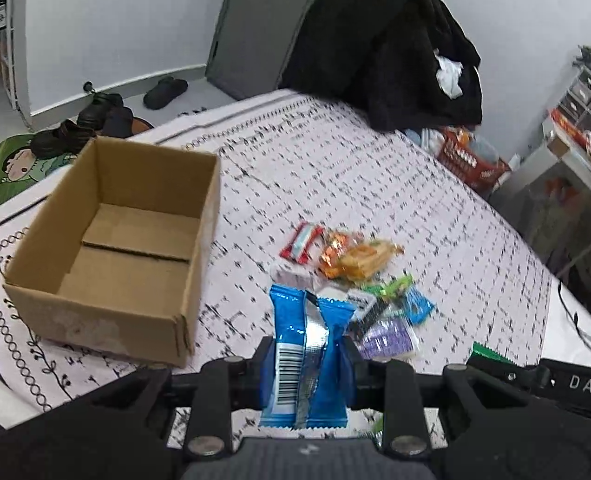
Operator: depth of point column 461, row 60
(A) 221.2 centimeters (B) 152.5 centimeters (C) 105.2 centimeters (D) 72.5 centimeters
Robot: (D) 72.5 centimeters
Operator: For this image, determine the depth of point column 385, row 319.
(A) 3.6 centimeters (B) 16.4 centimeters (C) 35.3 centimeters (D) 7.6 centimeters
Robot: (C) 35.3 centimeters
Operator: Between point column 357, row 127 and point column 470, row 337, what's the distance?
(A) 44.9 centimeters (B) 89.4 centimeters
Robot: (A) 44.9 centimeters
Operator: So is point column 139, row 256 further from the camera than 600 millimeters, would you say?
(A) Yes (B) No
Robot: (B) No
